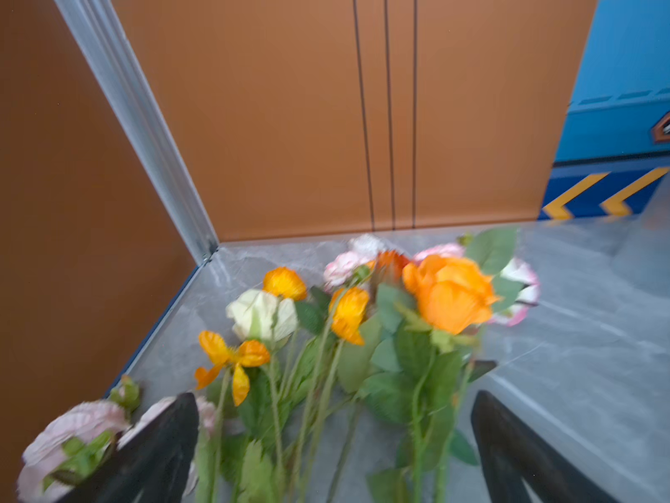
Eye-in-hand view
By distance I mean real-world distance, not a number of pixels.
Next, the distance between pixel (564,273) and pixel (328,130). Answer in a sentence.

The segment joining pixel (564,273) and pixel (328,130) has a length of 370 millimetres.

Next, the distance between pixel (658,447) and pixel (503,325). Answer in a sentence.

The segment joining pixel (658,447) and pixel (503,325) has a length of 131 millimetres.

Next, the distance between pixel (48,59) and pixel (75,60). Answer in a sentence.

The segment joining pixel (48,59) and pixel (75,60) has a length of 34 millimetres.

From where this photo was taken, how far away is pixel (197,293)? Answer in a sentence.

Pixel (197,293) has a depth from the camera of 447 millimetres.

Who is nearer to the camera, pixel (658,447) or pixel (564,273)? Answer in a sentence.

Of pixel (658,447) and pixel (564,273), nearest the camera position is pixel (658,447).

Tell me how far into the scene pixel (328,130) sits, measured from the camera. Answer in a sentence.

From the viewpoint of this photo, pixel (328,130) is 431 millimetres away.

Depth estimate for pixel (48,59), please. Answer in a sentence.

From the lens, pixel (48,59) is about 327 millimetres away.

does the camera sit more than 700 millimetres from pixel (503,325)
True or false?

False.

